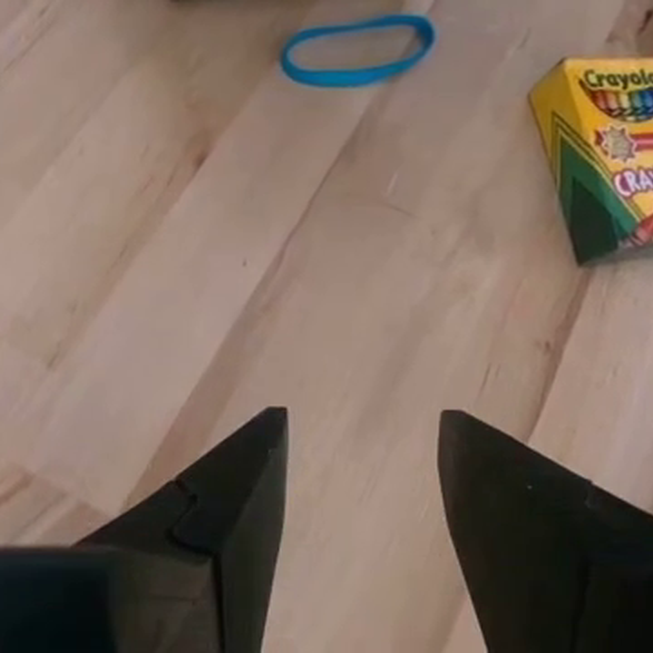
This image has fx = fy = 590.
Please state the horizontal and vertical adjustment that aligns the gripper's axis with the crayon box located at (628, 155). Tell me briefly.
Approximately 136 mm right and 36 mm up.
Please tell me the depth of the crayon box located at (628, 155) as seen from the camera. Tell me briefly.
278 mm or so.
